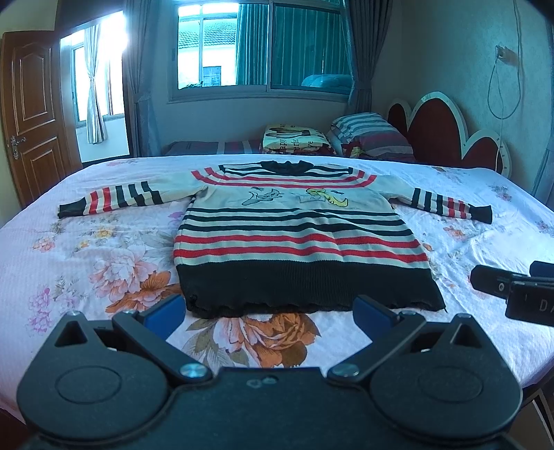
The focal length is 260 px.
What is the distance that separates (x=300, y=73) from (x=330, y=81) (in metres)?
0.302

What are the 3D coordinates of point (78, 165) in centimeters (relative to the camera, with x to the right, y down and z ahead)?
(-194.8, -70.4, 199.4)

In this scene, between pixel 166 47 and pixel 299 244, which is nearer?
pixel 299 244

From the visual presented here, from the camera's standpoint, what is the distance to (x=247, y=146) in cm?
191.1

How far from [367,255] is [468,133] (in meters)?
1.562

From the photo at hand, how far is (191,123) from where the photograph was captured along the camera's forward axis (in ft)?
6.471

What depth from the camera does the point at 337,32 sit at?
1888 millimetres

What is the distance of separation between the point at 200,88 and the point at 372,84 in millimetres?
1531

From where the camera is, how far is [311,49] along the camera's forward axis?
2.014 metres

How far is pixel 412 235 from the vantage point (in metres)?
0.442

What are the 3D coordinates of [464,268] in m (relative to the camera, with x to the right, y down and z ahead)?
(0.355, 0.061, 0.369)

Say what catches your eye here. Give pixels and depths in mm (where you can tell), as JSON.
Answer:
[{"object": "striped pillow", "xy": [371, 135], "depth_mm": 1607}, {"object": "red headboard", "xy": [443, 128], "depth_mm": 1411}, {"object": "white floral sheet", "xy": [104, 263], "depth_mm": 344}, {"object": "folded blanket", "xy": [294, 138], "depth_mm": 1655}, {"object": "wooden door", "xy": [31, 114]}, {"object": "small striped sweater", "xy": [294, 225], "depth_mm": 458}]

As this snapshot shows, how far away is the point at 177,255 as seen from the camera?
366 mm

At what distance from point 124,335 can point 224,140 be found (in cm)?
221.0

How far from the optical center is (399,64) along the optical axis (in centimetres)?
178.5

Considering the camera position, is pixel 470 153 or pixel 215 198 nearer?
pixel 215 198

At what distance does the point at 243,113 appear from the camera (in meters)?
2.000

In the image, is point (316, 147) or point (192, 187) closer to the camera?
point (192, 187)
